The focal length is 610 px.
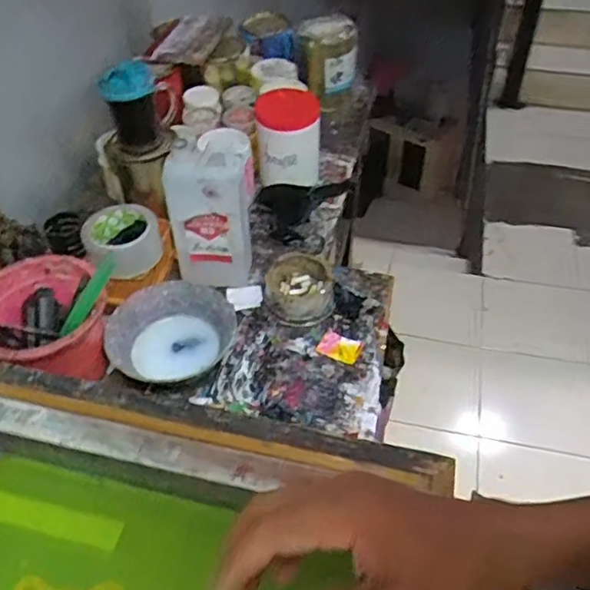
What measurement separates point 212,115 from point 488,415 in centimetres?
120.7

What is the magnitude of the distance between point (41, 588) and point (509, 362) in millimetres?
1537

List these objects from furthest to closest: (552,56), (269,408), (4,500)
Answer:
(552,56)
(269,408)
(4,500)

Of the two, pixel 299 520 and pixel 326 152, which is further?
pixel 326 152

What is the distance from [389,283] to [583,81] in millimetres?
2117

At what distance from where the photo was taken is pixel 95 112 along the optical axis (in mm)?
1040

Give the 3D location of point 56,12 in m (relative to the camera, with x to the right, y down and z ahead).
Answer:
(-0.371, -0.439, 0.948)

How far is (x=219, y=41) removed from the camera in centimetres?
105.5

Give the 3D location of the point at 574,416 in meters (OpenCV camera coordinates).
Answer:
(0.802, 0.350, 1.753)

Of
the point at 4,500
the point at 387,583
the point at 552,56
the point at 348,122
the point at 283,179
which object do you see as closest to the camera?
the point at 387,583

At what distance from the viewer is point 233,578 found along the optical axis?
0.953 ft

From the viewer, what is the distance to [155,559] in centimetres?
47.0

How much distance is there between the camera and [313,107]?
0.988 meters

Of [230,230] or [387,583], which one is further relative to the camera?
[230,230]

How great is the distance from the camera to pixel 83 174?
3.512 ft

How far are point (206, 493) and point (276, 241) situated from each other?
52.5 cm

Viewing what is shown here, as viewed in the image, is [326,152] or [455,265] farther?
[455,265]

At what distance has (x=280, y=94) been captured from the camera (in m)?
0.957

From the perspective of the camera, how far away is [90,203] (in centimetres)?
109.5

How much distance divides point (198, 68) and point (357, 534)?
93.8cm

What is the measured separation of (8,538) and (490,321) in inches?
65.63

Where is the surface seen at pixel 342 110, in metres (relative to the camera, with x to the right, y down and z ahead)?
(0.097, -0.378, 1.248)

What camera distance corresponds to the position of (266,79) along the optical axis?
1.080 m
